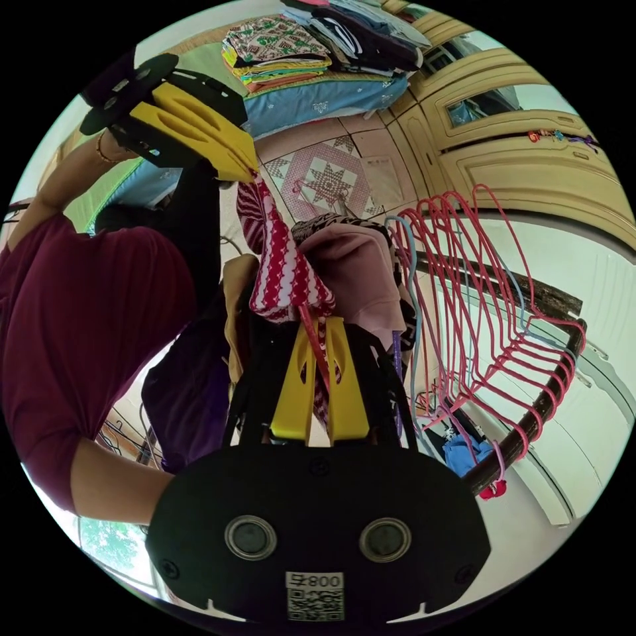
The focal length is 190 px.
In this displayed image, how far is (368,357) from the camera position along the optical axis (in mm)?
88

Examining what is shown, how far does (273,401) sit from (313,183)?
159.6 centimetres

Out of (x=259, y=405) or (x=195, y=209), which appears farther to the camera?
(x=195, y=209)

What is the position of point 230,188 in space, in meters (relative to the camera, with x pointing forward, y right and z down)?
(1.121, -0.687, -1.020)

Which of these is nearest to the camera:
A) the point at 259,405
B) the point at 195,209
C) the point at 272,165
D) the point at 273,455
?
the point at 273,455

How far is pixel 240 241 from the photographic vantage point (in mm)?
1309

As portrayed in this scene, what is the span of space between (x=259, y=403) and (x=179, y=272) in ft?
1.823

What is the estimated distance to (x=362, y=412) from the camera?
0.066 metres

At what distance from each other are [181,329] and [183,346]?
0.208 feet

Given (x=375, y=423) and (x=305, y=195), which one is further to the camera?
(x=305, y=195)

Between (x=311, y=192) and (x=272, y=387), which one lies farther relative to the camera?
(x=311, y=192)

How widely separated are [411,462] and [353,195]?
169.1 centimetres

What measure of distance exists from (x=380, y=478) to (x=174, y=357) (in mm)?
527

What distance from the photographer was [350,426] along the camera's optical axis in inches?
2.43

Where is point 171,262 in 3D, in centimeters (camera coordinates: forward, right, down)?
(39.9, -40.4, -16.4)

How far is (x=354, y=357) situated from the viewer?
3.48 inches

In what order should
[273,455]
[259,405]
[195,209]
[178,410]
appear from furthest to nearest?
[195,209] → [178,410] → [259,405] → [273,455]

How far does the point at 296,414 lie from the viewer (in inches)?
2.58

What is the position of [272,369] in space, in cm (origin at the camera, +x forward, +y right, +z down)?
(8.1, -2.1, 2.1)

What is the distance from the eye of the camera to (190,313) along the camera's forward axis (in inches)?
19.97

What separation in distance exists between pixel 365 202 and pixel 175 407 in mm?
1743

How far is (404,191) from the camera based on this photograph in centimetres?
141.4

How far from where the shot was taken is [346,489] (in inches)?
1.54
